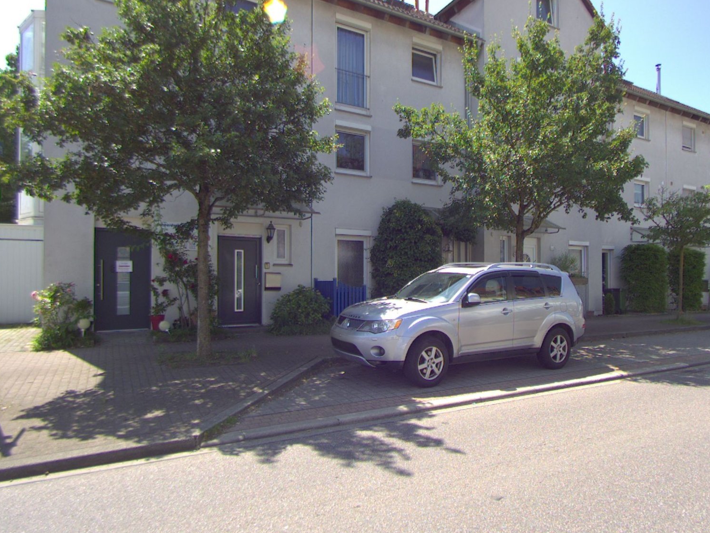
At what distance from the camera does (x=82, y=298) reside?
9505 mm

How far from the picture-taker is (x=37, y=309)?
8.50m

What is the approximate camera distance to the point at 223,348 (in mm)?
8121

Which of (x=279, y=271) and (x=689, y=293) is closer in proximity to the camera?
(x=279, y=271)

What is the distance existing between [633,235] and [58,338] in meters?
19.4

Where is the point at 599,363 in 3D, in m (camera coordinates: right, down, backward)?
(4.19, 1.60, -7.82)

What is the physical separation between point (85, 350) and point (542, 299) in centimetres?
763

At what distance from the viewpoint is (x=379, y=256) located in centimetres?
1232

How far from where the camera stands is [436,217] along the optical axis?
37.8ft

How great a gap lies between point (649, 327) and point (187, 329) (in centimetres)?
1151

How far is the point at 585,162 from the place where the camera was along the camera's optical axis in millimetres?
8858

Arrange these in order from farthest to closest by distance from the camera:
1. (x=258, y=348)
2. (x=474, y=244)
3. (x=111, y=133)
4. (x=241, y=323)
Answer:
1. (x=474, y=244)
2. (x=241, y=323)
3. (x=258, y=348)
4. (x=111, y=133)

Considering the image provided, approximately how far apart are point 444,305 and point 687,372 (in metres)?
4.38

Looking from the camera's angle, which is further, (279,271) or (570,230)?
(570,230)

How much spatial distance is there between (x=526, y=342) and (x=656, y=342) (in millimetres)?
4776

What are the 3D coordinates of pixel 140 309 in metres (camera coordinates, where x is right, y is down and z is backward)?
(-4.61, 0.89, -10.39)

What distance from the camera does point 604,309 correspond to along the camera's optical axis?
1589 centimetres

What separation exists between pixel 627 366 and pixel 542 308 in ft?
5.71

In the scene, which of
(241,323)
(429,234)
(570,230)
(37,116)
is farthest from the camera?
(570,230)

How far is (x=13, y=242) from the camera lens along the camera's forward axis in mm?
12328

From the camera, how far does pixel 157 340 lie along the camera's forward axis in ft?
29.4

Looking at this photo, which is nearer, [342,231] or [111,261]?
[111,261]

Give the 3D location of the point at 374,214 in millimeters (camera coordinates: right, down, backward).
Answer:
(546, -1367, -12952)
